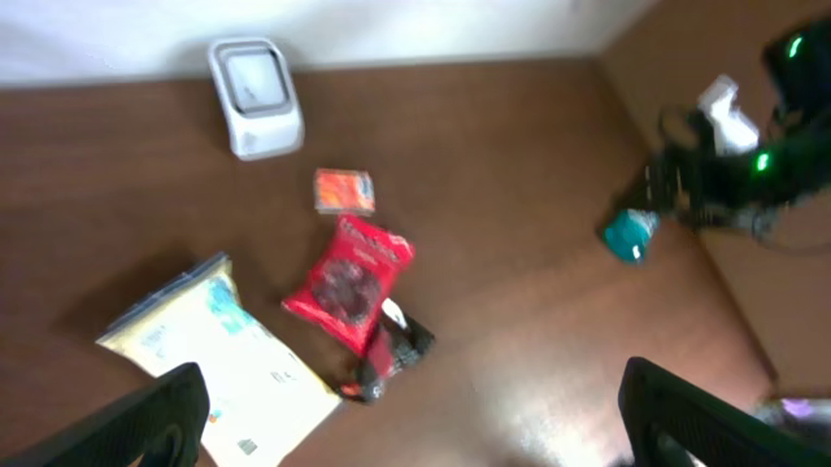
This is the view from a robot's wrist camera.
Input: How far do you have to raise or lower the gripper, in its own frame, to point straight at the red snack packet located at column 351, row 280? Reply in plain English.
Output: For the arm to point straight at the red snack packet located at column 351, row 280, its up/down shift in the gripper's frame is 21.3 cm down.
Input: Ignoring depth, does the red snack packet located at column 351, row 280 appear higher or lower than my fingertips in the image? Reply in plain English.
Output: In the image, the red snack packet located at column 351, row 280 appears higher than the fingertips.
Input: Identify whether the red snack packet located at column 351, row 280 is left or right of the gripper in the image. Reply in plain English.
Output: It's left for the red snack packet located at column 351, row 280.
